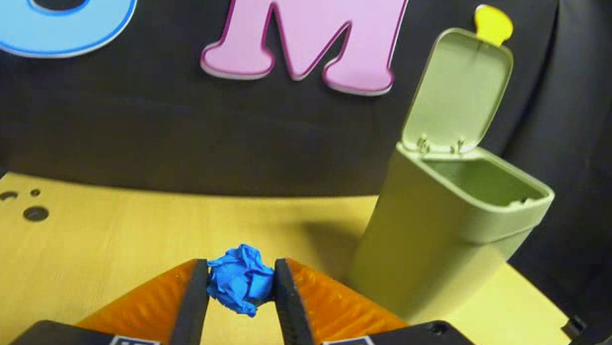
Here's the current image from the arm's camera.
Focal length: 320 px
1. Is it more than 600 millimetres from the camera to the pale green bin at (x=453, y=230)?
No.
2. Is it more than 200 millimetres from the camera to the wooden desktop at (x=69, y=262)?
Yes.
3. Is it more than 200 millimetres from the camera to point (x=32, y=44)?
Yes.
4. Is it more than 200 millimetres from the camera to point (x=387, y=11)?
Yes.
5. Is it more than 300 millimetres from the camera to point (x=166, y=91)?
Yes.
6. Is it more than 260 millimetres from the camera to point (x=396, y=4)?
Yes.
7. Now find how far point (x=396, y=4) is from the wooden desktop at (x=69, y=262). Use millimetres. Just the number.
727
